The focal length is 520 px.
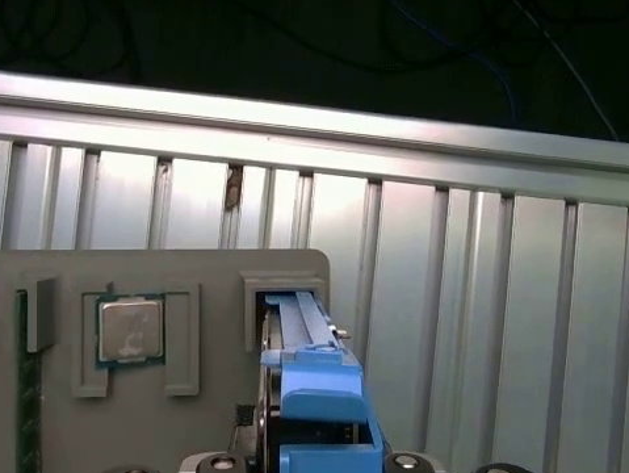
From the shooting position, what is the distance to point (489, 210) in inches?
12.20

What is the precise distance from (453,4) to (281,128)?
1.037 metres

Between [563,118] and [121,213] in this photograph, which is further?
[563,118]

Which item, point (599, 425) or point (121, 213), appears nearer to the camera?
point (121, 213)

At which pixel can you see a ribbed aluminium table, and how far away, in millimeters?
(490, 298), 310 millimeters

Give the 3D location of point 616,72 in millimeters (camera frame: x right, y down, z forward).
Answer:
(687, -373, 1213)

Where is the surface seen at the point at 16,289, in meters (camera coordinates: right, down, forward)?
(-0.145, 0.026, 0.243)

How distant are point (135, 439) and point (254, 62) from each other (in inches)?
38.14

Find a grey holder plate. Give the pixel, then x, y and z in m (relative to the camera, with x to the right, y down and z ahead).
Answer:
[5,272], at (-0.162, 0.019, 0.262)

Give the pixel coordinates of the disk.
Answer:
(302,329)

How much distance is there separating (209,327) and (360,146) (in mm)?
132

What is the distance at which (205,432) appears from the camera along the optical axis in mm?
276

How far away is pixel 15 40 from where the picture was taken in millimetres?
1053

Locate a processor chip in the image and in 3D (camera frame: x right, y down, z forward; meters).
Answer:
(131, 329), at (-0.095, 0.048, 0.264)

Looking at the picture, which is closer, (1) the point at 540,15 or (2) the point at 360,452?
(2) the point at 360,452

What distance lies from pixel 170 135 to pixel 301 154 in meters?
0.074

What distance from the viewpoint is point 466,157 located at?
1.009 feet

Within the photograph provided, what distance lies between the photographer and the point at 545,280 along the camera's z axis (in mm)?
314

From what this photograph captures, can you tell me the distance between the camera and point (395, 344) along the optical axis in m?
0.302

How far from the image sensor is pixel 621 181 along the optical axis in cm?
31.9

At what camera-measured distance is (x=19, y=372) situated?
24.6 cm
